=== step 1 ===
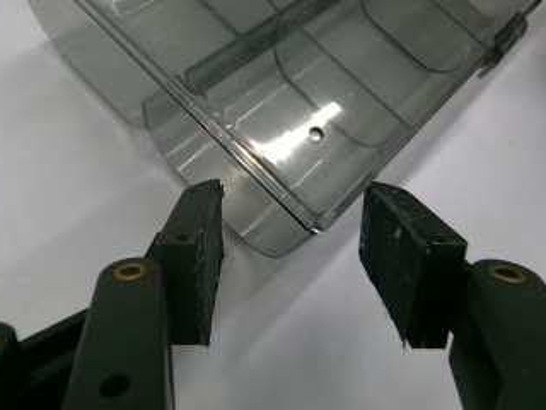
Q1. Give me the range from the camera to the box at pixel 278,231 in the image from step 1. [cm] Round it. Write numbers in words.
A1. thirteen centimetres

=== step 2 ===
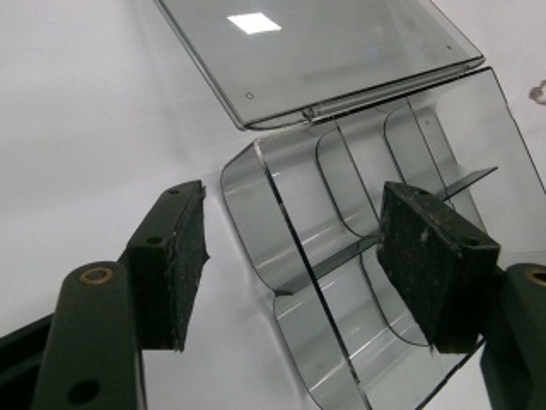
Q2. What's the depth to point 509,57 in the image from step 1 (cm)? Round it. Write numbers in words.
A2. nineteen centimetres

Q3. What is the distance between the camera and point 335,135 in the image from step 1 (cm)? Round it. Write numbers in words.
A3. fifteen centimetres

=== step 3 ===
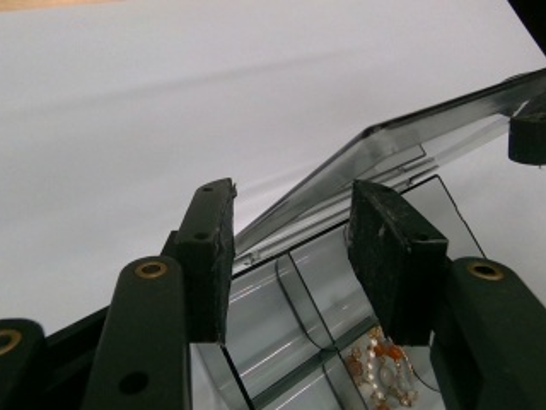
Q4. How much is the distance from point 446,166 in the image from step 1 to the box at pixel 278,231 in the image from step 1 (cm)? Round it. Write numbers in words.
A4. eight centimetres

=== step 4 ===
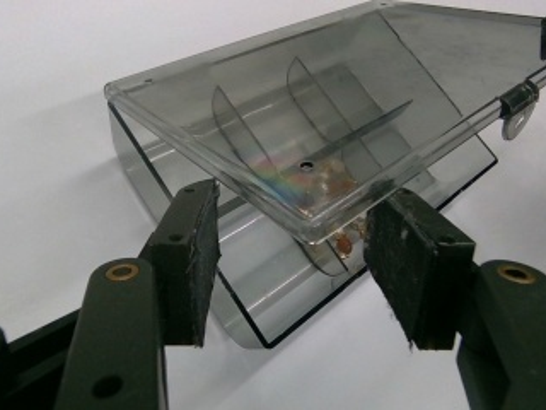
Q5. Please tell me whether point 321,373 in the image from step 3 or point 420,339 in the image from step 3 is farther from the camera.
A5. point 321,373 in the image from step 3

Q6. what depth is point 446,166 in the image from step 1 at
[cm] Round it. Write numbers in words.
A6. sixteen centimetres

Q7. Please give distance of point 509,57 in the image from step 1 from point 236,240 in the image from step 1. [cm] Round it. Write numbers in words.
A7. seventeen centimetres

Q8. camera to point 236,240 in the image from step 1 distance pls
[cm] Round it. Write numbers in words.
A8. thirteen centimetres

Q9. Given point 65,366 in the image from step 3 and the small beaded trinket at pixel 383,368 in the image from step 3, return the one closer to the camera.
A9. point 65,366 in the image from step 3

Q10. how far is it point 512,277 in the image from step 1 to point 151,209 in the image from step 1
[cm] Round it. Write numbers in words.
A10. ten centimetres

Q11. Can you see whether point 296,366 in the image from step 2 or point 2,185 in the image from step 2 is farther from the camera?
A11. point 296,366 in the image from step 2

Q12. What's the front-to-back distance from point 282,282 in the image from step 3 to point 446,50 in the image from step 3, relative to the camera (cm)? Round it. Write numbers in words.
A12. seventeen centimetres

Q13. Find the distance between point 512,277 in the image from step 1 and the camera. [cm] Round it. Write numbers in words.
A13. seven centimetres

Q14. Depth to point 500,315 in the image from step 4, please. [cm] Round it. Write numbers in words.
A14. six centimetres

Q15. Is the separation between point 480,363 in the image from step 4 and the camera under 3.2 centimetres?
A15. no

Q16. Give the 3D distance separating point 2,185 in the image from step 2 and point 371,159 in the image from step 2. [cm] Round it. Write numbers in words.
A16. nineteen centimetres

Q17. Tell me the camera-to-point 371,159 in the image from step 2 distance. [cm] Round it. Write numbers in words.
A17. twenty-three centimetres

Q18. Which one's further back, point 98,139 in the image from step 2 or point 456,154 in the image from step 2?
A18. point 456,154 in the image from step 2

